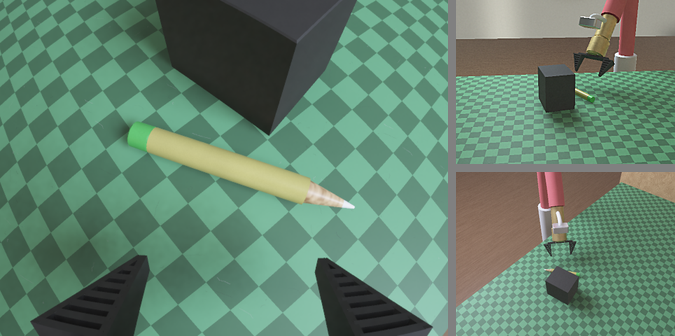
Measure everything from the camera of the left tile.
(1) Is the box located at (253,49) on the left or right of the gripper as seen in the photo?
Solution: From what I can see, right.
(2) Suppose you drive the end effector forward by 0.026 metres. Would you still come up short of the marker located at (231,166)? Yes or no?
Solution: Yes
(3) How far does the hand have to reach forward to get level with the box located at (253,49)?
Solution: Estimated 4 centimetres.
